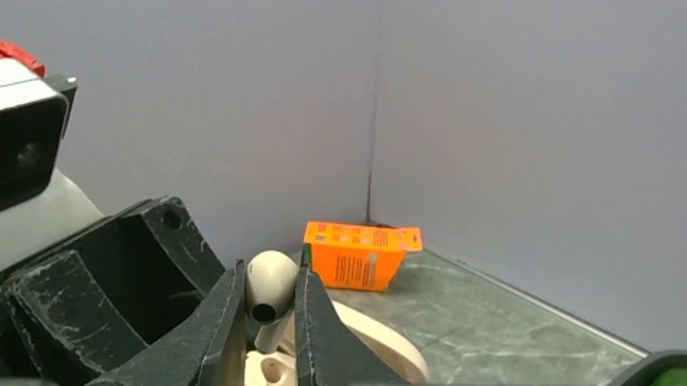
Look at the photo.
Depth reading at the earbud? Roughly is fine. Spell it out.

Fourteen centimetres.

